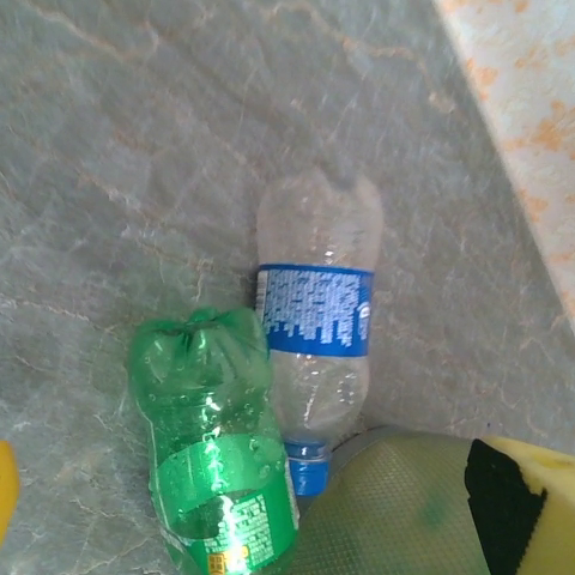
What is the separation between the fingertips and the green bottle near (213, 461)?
approx 9.3 cm
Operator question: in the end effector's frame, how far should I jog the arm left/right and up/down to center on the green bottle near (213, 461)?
left: 0.9 cm, down: 6.6 cm
